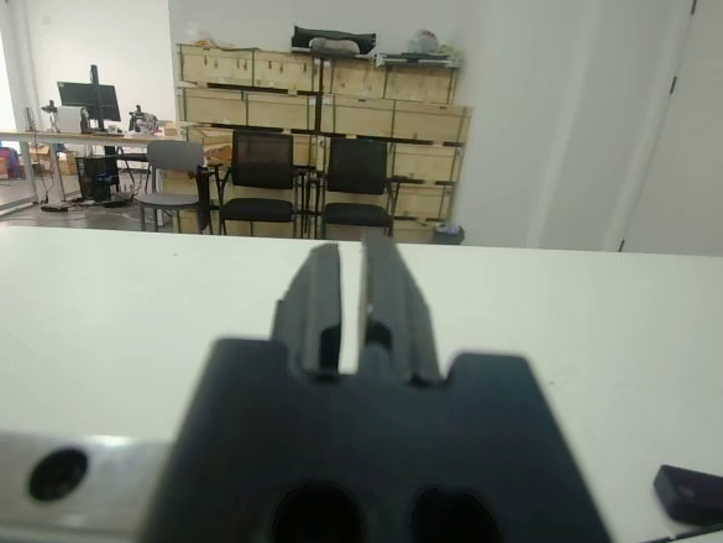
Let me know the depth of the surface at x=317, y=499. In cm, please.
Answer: 4.3 centimetres
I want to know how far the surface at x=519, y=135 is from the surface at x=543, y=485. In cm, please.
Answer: 265.8 centimetres
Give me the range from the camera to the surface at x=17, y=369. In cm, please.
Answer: 27.7 centimetres
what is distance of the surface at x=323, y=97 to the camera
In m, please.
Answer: 2.619 metres
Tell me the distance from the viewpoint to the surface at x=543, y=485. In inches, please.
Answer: 1.8 inches
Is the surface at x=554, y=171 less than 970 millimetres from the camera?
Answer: No
